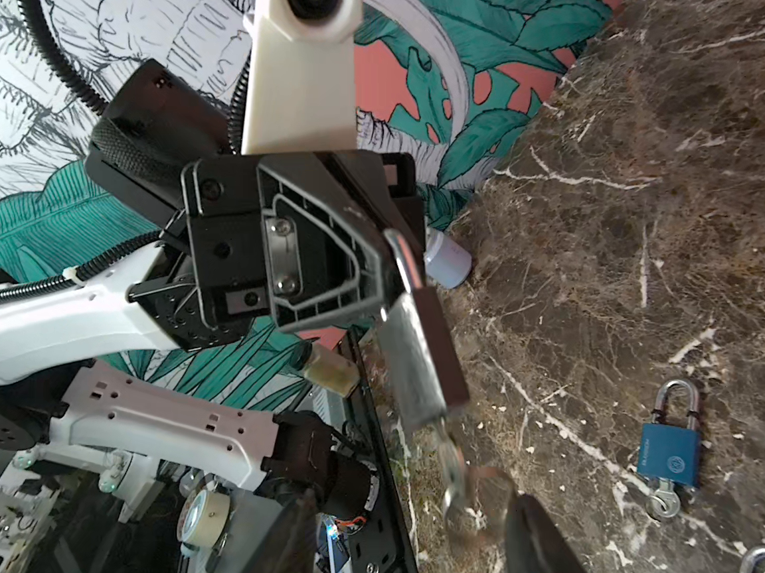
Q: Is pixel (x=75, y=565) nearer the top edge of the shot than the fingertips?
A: No.
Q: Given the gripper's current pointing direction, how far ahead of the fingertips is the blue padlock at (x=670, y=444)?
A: In the pointing direction, the distance still to close between the jaws and the blue padlock at (x=670, y=444) is 162 millimeters.
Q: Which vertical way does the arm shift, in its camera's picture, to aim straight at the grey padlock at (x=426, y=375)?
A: In the wrist camera image, pointing straight at the grey padlock at (x=426, y=375) requires the gripper to move up.
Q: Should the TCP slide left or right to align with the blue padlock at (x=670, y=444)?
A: The blue padlock at (x=670, y=444) lies to the gripper's right.
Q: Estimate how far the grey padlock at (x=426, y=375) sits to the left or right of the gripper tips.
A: The lateral shift required before the jaws line up with the grey padlock at (x=426, y=375) is 6 millimeters to the right.
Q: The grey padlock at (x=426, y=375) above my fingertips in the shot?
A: Yes.
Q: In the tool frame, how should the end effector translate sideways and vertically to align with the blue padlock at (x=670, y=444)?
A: Aligning the claw with the blue padlock at (x=670, y=444) in the tool frame takes 188 millimeters to the right and 158 millimeters down.
